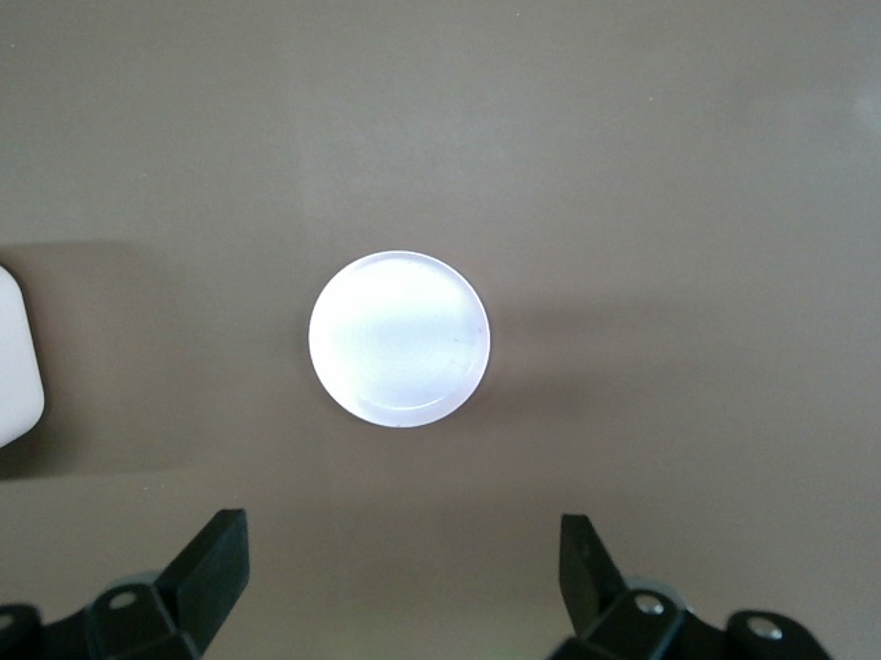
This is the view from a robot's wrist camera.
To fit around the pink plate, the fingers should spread 0.19 m.
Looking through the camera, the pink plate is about 0.56 m away.
